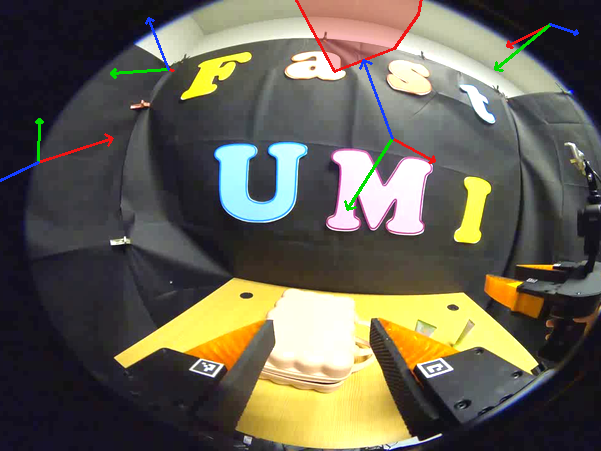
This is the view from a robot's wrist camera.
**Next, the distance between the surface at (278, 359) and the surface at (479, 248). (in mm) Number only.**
890

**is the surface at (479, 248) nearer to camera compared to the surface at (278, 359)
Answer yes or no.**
no

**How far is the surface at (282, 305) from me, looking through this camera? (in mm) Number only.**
458

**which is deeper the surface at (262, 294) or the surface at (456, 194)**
surface at (262, 294)

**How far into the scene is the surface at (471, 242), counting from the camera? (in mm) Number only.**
606

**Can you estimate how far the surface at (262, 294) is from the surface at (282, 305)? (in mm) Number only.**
342

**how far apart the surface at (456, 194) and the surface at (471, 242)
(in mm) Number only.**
251

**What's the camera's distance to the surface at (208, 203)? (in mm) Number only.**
714

